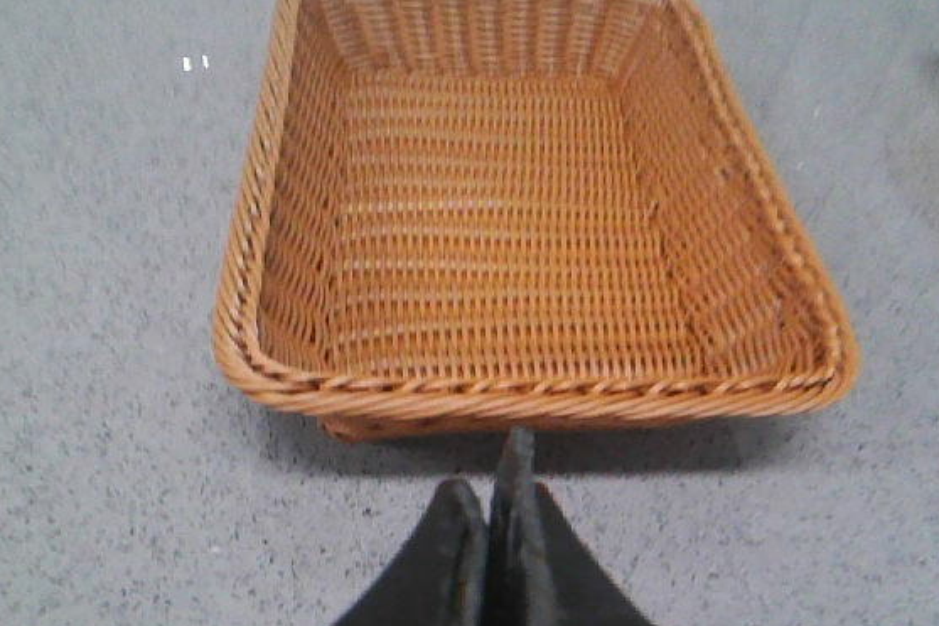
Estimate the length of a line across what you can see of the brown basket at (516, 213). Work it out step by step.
Actual span ≈ 24.0 cm
Edge pixels: (236, 212), (793, 212)
Span in the image = 793 − 236 = 557 px
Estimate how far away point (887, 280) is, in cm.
45.1
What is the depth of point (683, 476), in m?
0.352
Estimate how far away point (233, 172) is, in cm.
45.6
